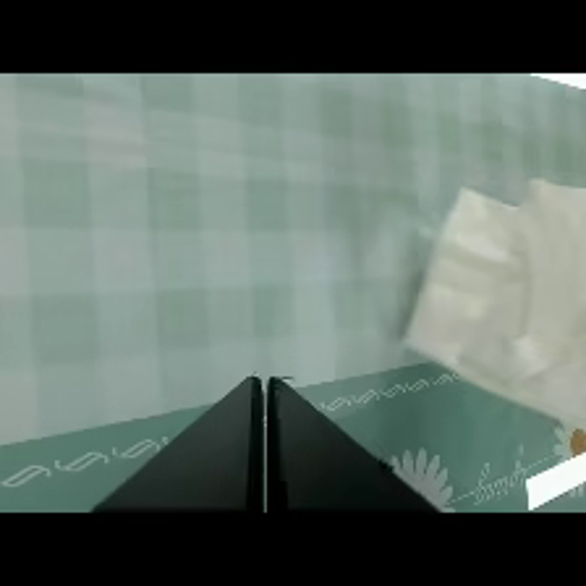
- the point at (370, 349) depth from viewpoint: 51.8 cm
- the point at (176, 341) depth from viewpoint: 40.3 cm
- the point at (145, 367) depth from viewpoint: 38.8 cm
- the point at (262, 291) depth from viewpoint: 44.9 cm
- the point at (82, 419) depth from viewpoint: 36.1 cm
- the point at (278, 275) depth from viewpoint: 45.9 cm
